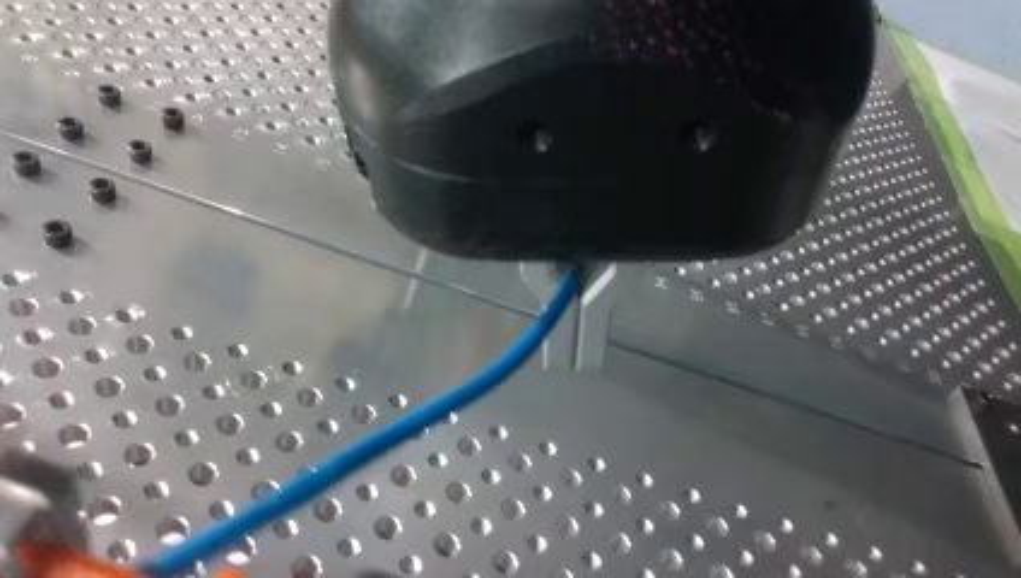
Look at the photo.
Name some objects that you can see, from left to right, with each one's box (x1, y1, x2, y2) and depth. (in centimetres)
black screw: [12, 152, 41, 178]; 29.1 cm
black screw: [43, 219, 75, 250]; 27.2 cm
black screw: [58, 116, 84, 142]; 31.4 cm
black screw: [89, 178, 118, 205]; 29.5 cm
black screw: [99, 84, 120, 108]; 33.6 cm
black screw: [128, 140, 152, 164]; 31.7 cm
black screw: [161, 106, 185, 132]; 33.8 cm
black screw: [970, 390, 997, 417]; 38.6 cm

